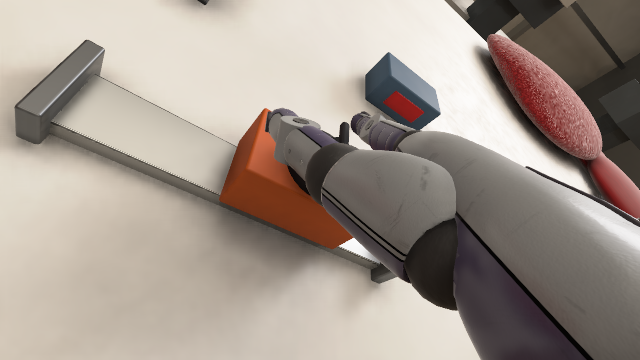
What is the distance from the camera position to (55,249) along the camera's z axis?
171 mm

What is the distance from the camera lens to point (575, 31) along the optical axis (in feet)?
12.327

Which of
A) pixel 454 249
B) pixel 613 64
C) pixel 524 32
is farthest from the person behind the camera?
pixel 613 64

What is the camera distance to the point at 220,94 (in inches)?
11.60

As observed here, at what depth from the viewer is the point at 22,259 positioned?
16.1 cm

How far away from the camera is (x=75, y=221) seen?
182 mm

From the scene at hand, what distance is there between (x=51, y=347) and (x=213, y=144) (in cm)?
14.8

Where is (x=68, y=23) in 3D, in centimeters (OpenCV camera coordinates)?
(-18.2, -11.4, 23.9)

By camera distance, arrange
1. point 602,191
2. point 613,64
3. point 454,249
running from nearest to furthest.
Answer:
point 454,249
point 602,191
point 613,64

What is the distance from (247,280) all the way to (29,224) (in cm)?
12.3

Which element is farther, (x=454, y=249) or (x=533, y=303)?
(x=454, y=249)

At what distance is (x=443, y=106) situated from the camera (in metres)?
0.630

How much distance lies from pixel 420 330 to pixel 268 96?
26.6 cm

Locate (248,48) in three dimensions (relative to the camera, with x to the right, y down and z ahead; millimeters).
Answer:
(-77, -141, 353)

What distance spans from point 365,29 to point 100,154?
0.503 m

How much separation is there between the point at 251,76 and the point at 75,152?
0.178 metres

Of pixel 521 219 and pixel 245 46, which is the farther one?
pixel 245 46

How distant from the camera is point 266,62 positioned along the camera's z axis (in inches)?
14.16

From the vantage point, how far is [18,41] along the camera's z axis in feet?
0.693

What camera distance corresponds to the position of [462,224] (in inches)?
2.94

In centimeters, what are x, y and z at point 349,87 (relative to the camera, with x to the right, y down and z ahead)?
(4.0, -12.5, 44.4)

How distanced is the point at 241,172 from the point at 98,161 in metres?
0.090

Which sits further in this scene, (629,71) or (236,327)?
(629,71)
